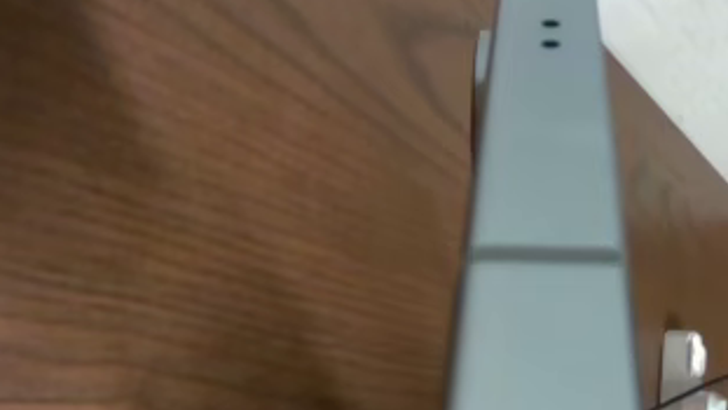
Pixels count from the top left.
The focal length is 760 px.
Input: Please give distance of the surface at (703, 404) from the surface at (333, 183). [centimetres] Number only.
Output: 47.2
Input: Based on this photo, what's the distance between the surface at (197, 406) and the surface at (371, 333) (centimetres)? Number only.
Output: 9.7
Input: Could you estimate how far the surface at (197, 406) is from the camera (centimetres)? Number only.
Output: 28.4
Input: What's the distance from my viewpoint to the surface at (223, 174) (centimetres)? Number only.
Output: 29.7
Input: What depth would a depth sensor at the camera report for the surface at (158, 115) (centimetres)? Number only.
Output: 27.6
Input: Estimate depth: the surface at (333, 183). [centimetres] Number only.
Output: 34.3
